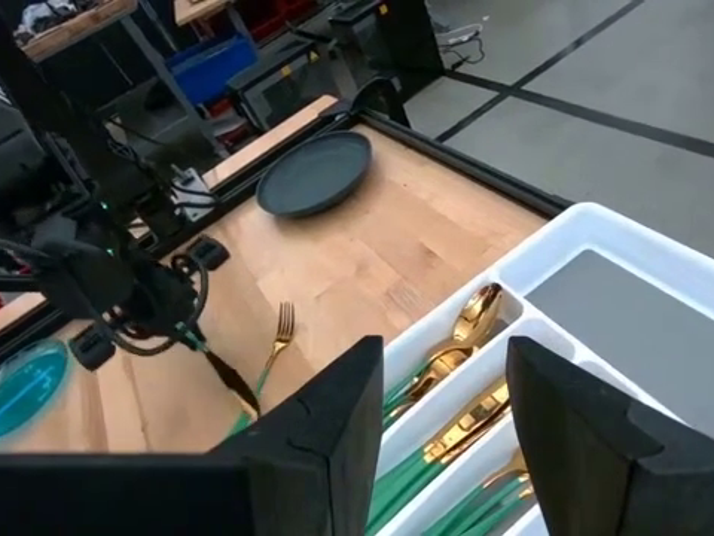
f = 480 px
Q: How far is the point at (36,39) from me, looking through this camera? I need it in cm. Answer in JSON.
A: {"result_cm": 226.1}
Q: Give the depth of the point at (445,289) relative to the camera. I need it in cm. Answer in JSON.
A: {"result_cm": 51.3}
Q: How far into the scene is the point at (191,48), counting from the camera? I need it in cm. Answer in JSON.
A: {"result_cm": 295.3}
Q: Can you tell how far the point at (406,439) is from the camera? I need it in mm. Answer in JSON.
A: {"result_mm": 391}
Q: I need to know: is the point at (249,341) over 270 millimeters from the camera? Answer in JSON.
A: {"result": true}
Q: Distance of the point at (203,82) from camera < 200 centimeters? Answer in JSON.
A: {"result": false}
